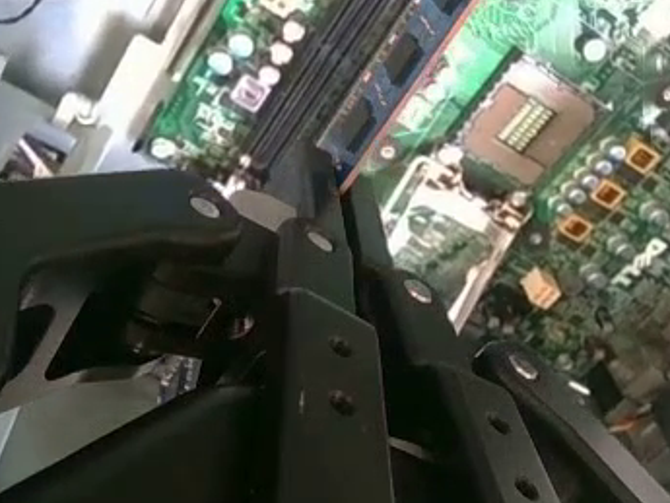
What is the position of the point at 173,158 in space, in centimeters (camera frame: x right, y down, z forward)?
(-6.1, -3.5, 28.7)

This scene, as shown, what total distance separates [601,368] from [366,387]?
0.29 meters

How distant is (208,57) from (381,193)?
0.280 ft

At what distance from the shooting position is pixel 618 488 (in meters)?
0.10

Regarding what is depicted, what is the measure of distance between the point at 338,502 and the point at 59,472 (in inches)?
0.99

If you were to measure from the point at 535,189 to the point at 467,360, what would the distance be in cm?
20.1

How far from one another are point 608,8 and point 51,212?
0.762 feet

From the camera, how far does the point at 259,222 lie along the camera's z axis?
125 millimetres

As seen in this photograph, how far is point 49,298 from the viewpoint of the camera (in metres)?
0.09

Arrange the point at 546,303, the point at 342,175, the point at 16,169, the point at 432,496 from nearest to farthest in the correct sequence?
the point at 432,496 < the point at 342,175 < the point at 16,169 < the point at 546,303

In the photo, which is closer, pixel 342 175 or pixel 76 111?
pixel 342 175

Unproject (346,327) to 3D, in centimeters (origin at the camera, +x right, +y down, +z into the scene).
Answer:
(0.1, 0.9, 9.7)

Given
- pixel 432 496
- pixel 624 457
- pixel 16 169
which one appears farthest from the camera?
pixel 16 169

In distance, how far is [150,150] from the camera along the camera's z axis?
284 millimetres

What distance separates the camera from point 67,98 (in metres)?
0.26

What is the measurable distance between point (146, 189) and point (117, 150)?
0.655 feet

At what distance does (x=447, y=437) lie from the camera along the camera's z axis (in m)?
0.09

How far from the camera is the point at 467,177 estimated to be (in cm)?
29.8

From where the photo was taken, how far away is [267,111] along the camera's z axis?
272 mm

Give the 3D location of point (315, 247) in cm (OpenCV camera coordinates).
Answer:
(-0.3, -0.1, 12.1)

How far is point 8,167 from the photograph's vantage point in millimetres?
262

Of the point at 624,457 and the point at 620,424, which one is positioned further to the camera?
the point at 620,424

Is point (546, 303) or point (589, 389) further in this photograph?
point (589, 389)
